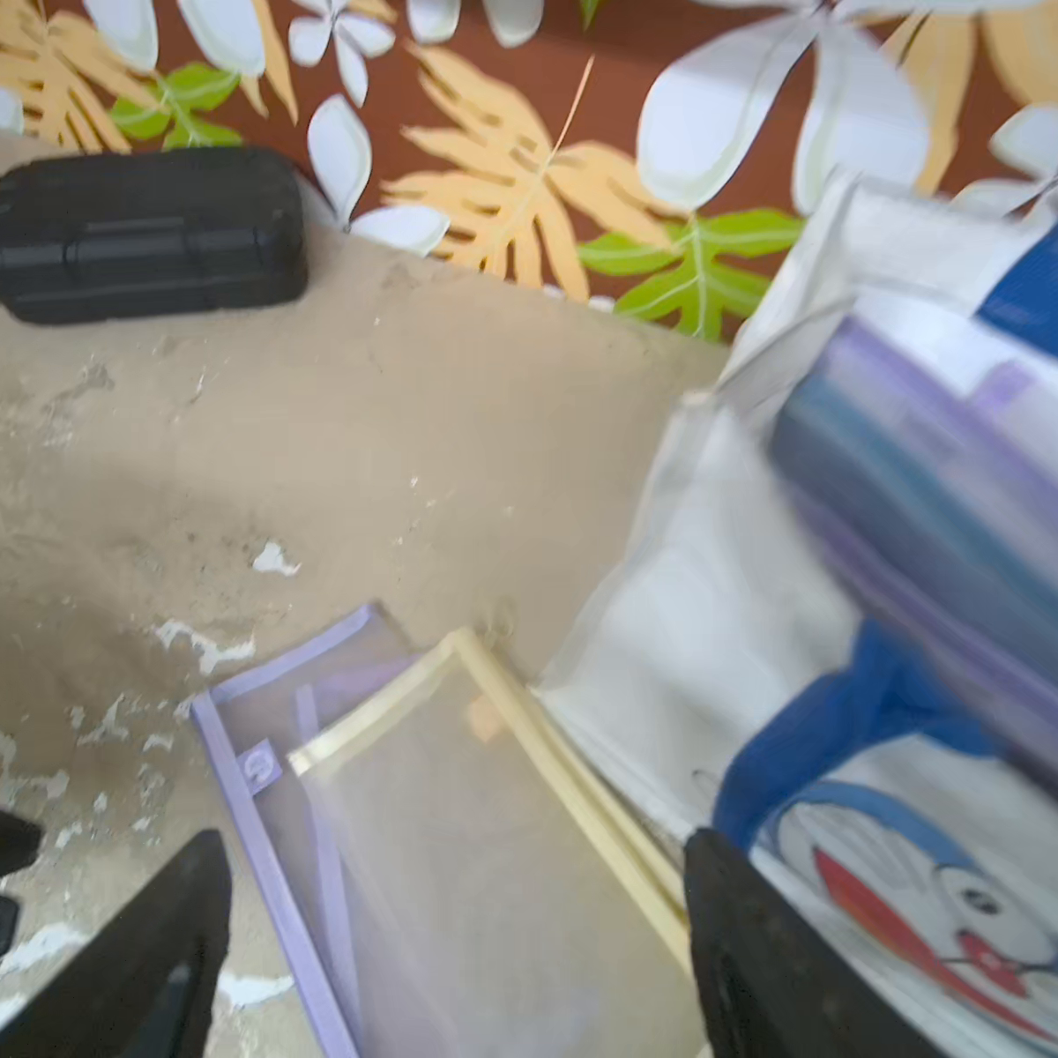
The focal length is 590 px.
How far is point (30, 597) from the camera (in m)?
0.375
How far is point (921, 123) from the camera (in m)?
0.371
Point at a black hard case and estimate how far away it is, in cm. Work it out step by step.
Pixel: (101, 236)
Edges: (130, 155), (144, 315)
Size in pixels = √((144 - 130)² + (315 - 155)²) = 161 px
True size ≈ 13.1 cm
Depth = focal length × true size / size in pixels = 590 × 13.1 / 161 = 48.0 cm
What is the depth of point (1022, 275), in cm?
20.8
